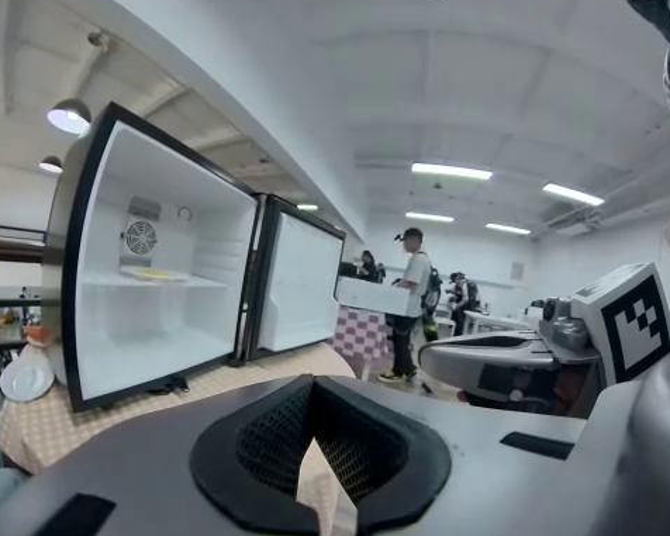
How far off is the surface at [487, 141] from whoever took this picture, in m? Round it. Reply in plain English.

It's 2.8 m away.

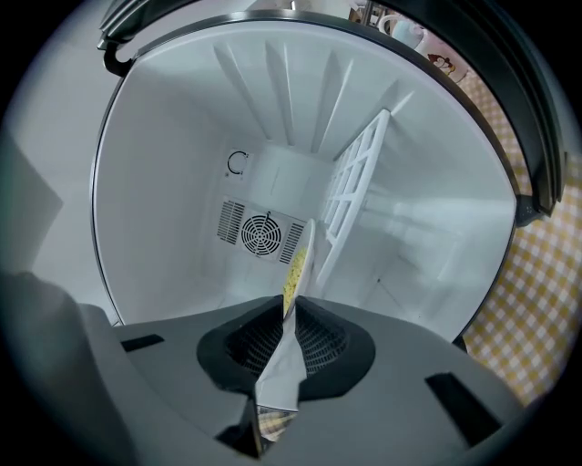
How far off is the surface at [250, 224] from whoever took this picture, in m? Round it. Reply in plain English.

It's 0.3 m away.

